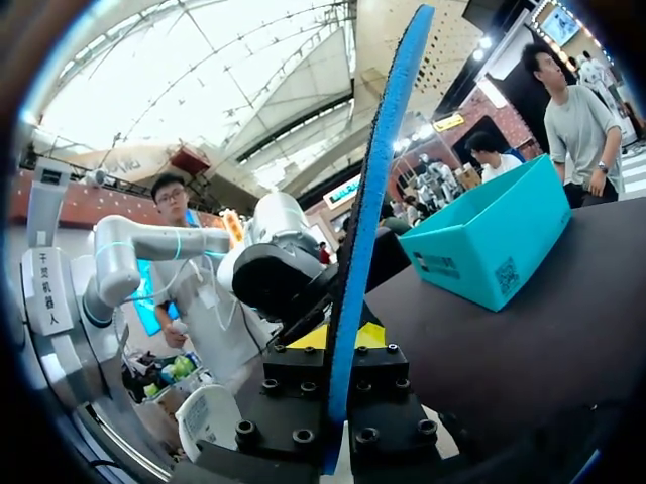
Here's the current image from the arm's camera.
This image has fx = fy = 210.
* **sensor-to-point at (x=323, y=197) distance (cm):** 741
* **distance between the point at (x=244, y=203) and the point at (x=406, y=159) (cm):** 558
* **the point at (x=337, y=188) distance from the point at (x=343, y=106) (cm):** 297
* **the point at (x=204, y=168) depth from viewpoint (cm):** 479
* **the point at (x=343, y=106) distance from lens (cm):** 601
* **distance camera to the point at (x=244, y=203) (cm):** 671
